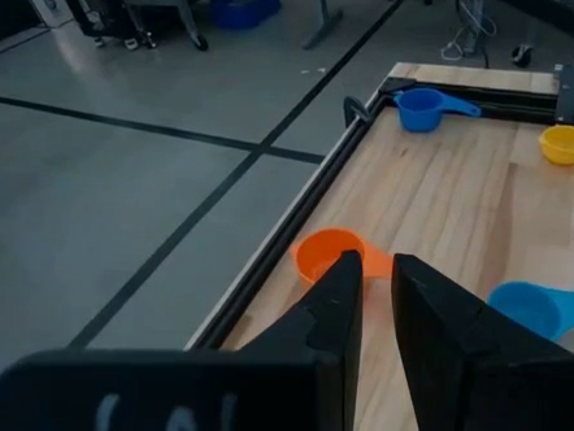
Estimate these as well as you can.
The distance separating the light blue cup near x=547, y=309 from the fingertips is 379mm.
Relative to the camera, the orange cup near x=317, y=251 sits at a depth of 512mm.
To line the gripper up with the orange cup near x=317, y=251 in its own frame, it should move 44mm to the left and 176mm down.
